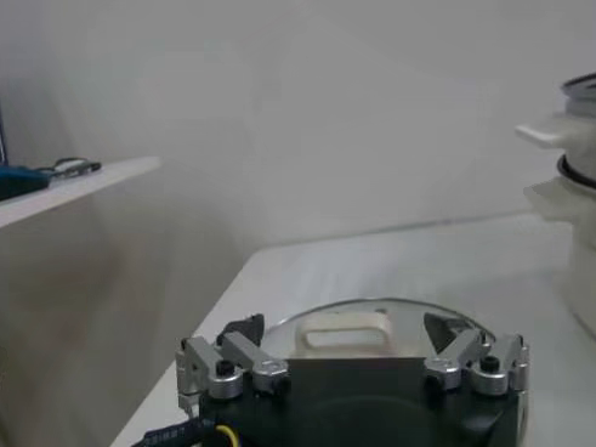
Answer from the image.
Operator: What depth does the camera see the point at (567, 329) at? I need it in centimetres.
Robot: Looks like 35.8 centimetres.
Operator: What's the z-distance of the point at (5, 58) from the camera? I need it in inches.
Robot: The point at (5, 58) sits about 29.6 inches away.
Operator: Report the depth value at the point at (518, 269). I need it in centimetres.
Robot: The camera is 48.1 centimetres from the point at (518, 269).
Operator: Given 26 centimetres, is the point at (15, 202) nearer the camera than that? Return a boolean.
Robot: false
